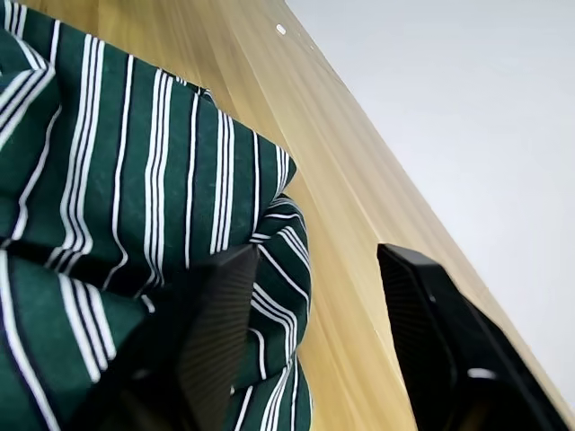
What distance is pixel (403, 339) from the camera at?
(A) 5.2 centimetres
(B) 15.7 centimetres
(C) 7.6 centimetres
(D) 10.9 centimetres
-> (C)
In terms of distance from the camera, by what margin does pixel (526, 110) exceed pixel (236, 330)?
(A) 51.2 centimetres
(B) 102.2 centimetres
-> (A)
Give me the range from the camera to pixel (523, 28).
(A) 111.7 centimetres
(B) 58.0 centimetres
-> (B)
